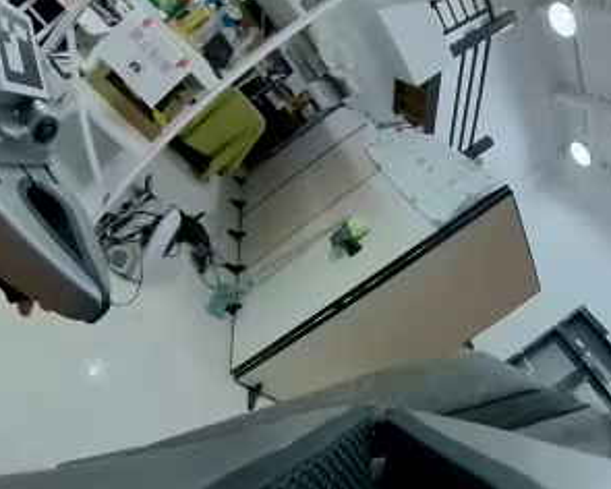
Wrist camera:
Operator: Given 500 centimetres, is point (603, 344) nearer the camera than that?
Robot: Yes
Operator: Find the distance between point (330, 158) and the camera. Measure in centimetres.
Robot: 260.4 centimetres
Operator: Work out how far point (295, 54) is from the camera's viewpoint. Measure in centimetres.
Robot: 342.1 centimetres
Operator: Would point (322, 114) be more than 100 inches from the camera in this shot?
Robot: Yes
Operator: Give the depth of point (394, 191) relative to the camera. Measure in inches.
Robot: 66.9 inches
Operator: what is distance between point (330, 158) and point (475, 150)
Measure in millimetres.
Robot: 1982 millimetres
